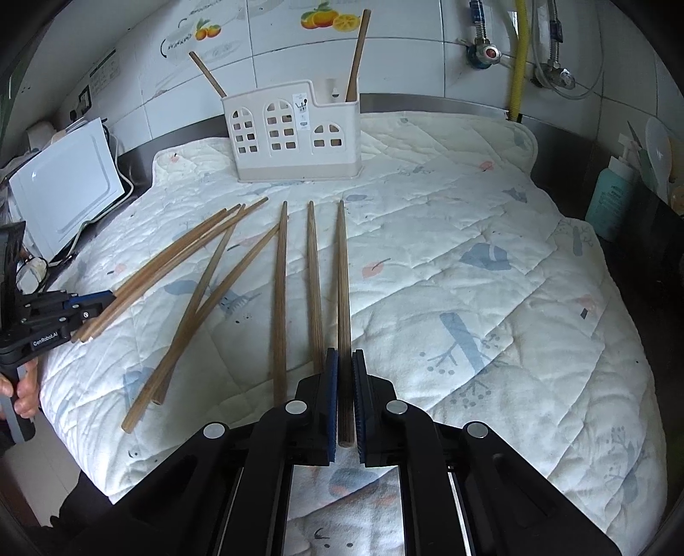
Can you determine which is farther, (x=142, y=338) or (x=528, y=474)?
(x=142, y=338)

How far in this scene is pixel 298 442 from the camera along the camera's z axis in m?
0.064

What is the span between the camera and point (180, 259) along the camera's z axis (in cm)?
22.7

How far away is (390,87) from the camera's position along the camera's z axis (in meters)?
0.332

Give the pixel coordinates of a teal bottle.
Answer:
(609,201)

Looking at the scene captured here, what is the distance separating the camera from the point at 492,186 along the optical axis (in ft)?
0.996

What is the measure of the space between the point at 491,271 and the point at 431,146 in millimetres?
279

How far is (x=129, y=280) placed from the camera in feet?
0.684

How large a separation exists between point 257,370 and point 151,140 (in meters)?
0.672

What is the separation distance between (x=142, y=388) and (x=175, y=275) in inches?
4.55

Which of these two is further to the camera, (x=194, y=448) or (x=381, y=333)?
(x=381, y=333)

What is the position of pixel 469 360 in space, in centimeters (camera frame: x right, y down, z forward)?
(7.1, 3.9, 13.1)

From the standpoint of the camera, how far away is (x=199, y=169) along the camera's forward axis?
1.459 feet

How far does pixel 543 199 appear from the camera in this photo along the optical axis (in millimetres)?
276

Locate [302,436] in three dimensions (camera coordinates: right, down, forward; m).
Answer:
(-0.011, 0.042, 0.067)

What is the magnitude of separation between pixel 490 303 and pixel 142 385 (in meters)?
0.242

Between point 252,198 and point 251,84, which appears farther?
point 251,84

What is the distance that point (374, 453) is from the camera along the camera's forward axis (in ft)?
0.204
